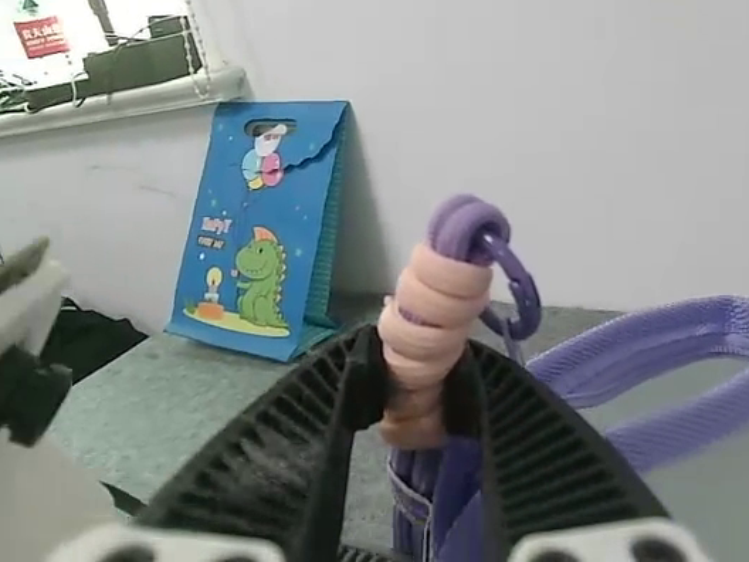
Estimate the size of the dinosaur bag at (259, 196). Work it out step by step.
Real size ≈ 27.0 cm
Endpoints: (247, 352), (267, 103)
Apparent size = sqrt((267 - 247)^2 + (352 - 103)^2) = 250 px
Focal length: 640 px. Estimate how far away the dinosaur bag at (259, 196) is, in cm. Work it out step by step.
Depth = focal length * real size / apparent size = 640 * 27.0 / 250 = 69.1 cm
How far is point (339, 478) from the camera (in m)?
0.10
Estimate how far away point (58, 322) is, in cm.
95.1
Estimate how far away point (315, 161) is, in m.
0.66
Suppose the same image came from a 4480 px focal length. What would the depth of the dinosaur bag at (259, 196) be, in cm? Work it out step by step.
Depth = focal length * real size / apparent size = 4480 * 27.0 / 250 = 483.8 cm
